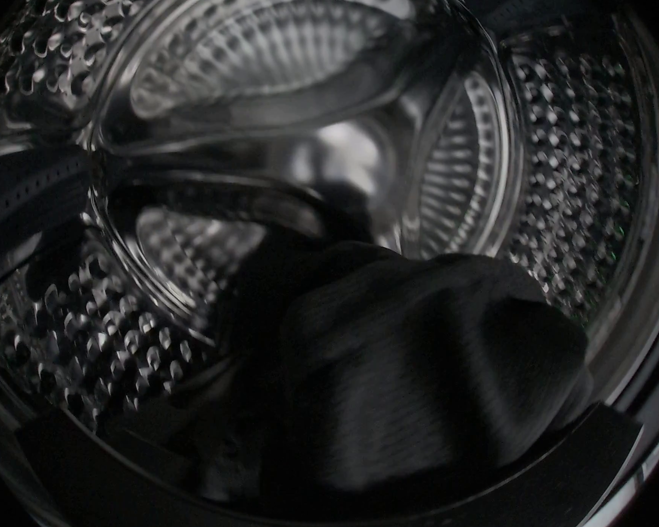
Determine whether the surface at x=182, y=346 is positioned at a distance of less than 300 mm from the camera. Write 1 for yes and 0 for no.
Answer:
1
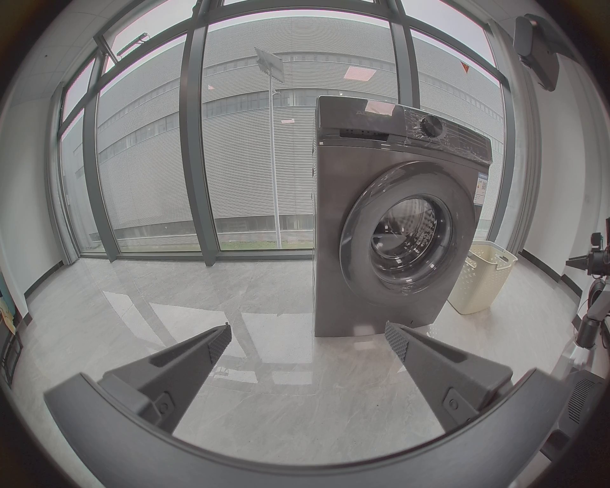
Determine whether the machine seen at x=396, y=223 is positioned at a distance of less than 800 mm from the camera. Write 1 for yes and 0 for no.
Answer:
1
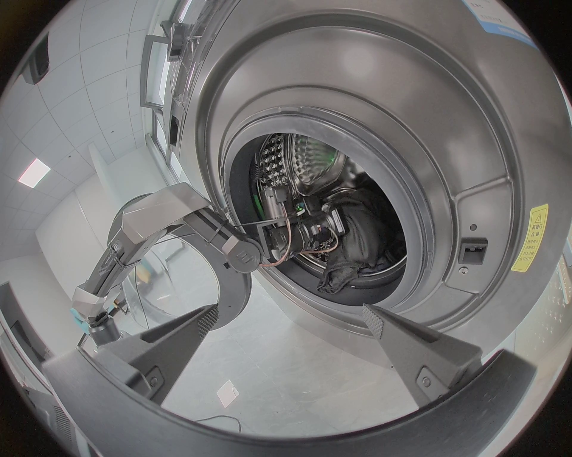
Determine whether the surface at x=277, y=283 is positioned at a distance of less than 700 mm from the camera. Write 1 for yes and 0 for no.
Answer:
1
